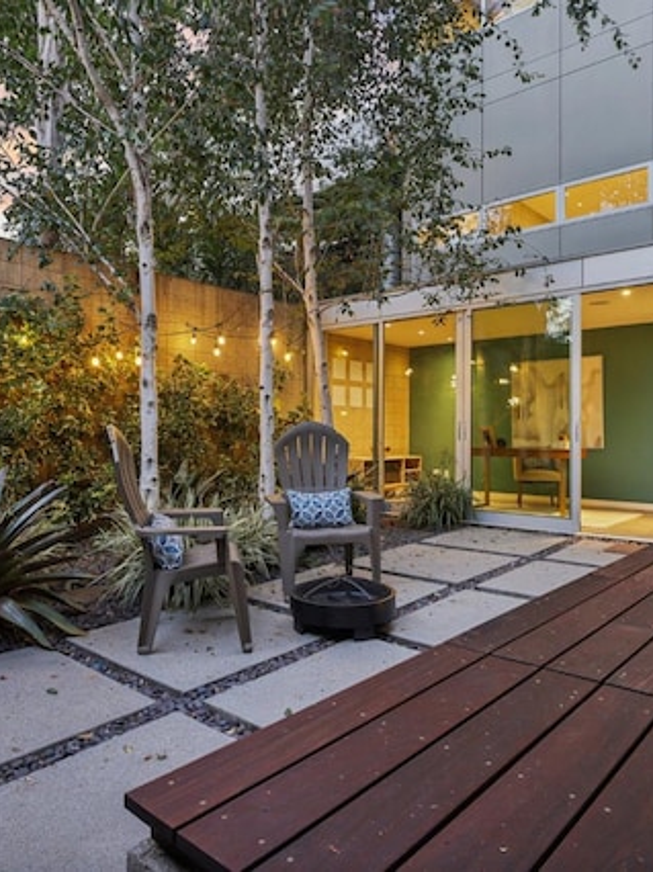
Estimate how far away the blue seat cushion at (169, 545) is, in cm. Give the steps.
Opposite edges: (166, 514), (169, 570)
Real size ~ 26.8 cm
Size in the image = sqrt((169 - 166)**2 + (570 - 514)**2) = 56 px
Focal length ~ 630 px
Depth = focal length * real size / size in the image = 630 * 26.8 / 56 = 301.5 cm
